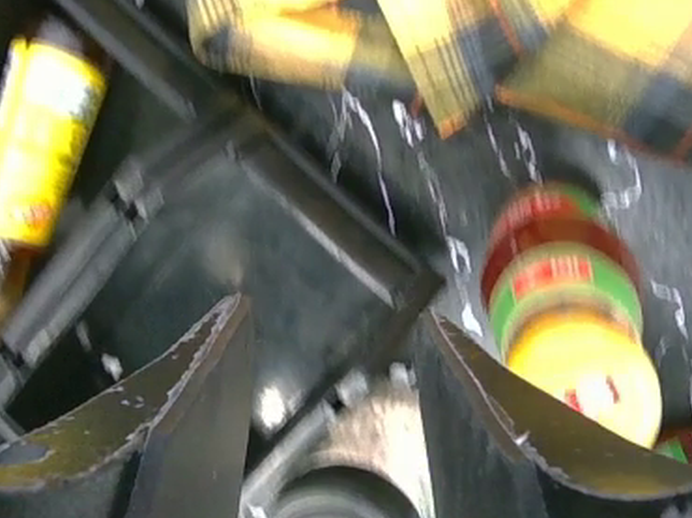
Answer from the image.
> What side-to-side motion aligns the claw with the black divided tray seen at <193, 206>? Round it.
My estimate is 7 centimeters to the left.
> Depth to the yellow-labelled sauce bottle seen at <53, 88>, please. Round it.
I'd estimate 33 centimeters.
> Relative to my gripper, is the yellow-labelled sauce bottle seen at <53, 88> on the left or the right?
Left, I think.
